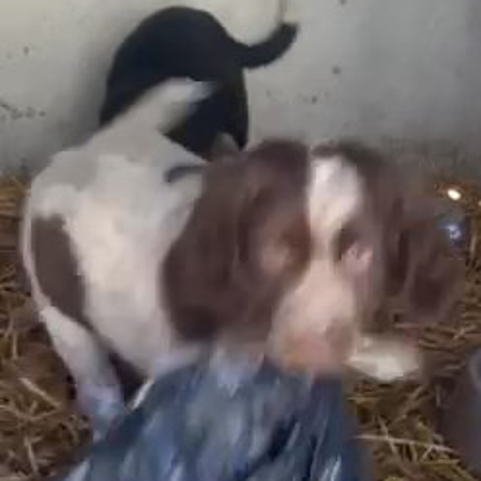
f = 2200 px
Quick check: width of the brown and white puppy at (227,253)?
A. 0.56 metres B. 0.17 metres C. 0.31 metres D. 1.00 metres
B

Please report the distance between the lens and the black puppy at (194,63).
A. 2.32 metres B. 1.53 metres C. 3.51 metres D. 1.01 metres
A

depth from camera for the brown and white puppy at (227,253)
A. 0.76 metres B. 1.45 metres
B

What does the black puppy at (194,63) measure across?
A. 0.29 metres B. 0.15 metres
B

